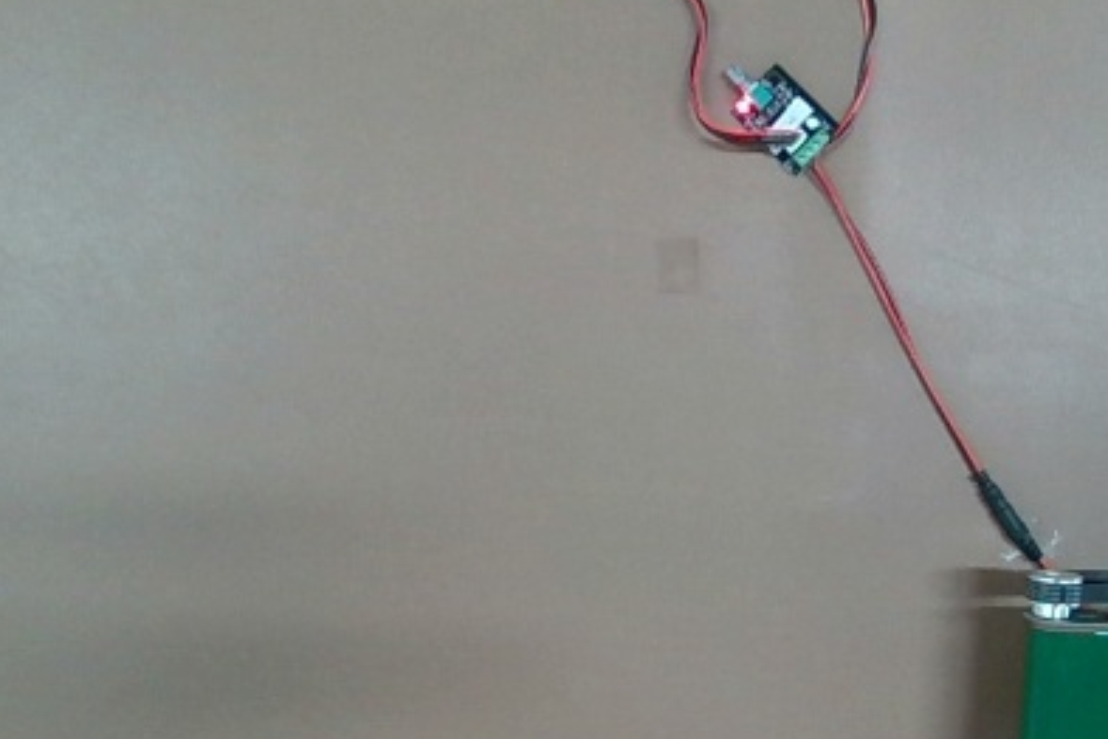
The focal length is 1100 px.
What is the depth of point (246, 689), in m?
0.61
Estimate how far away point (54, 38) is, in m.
0.56
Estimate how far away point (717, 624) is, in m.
0.61
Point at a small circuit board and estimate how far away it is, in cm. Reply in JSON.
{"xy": [771, 105], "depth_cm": 57.4}
